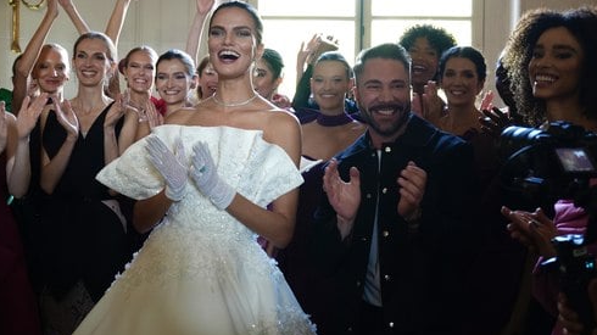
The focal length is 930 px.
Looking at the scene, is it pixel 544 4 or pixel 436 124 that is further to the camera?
pixel 544 4

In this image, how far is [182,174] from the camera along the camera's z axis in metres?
2.78

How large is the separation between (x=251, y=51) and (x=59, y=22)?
4.00 metres

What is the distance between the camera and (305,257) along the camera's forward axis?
356 centimetres

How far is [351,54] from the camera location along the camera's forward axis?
23.7 ft

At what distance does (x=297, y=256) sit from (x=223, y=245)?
75 cm

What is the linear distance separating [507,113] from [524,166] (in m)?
1.70

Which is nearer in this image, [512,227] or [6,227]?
[512,227]

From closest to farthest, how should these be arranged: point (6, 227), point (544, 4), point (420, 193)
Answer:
point (420, 193) < point (6, 227) < point (544, 4)

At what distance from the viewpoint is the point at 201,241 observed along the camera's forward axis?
287cm

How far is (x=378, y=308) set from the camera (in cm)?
302

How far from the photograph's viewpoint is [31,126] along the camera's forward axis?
3468 mm

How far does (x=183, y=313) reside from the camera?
8.82ft

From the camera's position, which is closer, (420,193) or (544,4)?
(420,193)

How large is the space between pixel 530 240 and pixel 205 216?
44.1 inches

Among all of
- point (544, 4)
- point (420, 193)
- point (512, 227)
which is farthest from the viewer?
point (544, 4)

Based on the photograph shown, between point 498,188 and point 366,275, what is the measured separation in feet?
1.84

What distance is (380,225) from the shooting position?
302 centimetres

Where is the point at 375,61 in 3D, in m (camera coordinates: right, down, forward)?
(0.26, -0.35, 3.10)

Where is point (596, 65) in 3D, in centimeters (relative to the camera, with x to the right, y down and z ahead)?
(92, -32, 290)

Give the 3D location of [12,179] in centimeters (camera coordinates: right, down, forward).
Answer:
(-113, 5, 363)

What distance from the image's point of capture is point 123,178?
2.99m

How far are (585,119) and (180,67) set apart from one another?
1.89 meters
